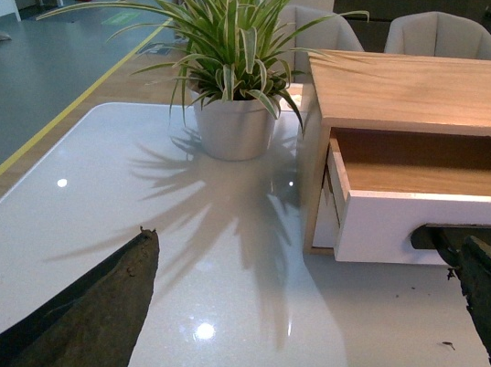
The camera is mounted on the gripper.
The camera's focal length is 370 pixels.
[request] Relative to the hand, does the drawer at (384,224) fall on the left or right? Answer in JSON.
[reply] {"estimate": "right"}
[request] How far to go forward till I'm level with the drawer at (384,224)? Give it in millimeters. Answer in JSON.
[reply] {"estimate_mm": 170}
